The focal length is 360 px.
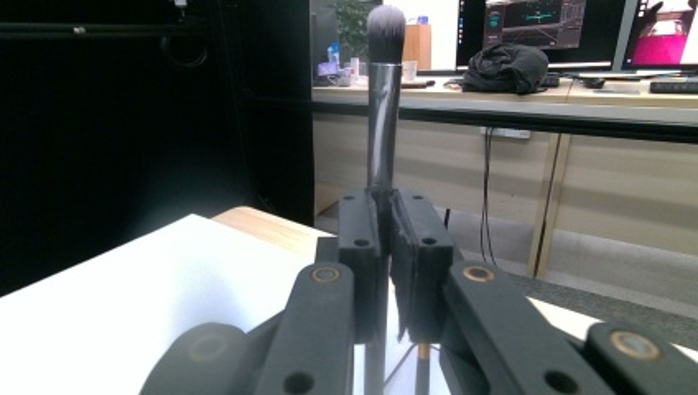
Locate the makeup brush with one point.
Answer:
[379, 99]

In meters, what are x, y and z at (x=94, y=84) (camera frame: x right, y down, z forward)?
(-0.807, -0.357, 1.129)

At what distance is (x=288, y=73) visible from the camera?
134.8cm

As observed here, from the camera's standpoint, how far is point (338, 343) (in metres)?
0.05

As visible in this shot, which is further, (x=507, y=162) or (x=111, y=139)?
(x=507, y=162)

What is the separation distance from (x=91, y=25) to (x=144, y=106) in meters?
0.28

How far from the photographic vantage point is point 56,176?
3.531 feet

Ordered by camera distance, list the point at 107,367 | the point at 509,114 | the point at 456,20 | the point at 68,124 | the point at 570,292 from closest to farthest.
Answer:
the point at 107,367, the point at 509,114, the point at 68,124, the point at 570,292, the point at 456,20

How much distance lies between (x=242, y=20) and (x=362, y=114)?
646 mm

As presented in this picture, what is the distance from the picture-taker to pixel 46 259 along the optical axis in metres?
1.08

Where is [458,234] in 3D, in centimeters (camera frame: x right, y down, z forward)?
(54.0, 18.5, 175.7)

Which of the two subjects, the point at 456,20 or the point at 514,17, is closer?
the point at 514,17

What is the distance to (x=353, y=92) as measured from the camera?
1512mm

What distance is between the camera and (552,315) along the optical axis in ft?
1.27

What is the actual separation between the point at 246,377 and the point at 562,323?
416 mm

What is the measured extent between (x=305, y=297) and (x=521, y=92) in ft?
4.41

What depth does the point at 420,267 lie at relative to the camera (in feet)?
0.26

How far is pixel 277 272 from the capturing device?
1.507 ft
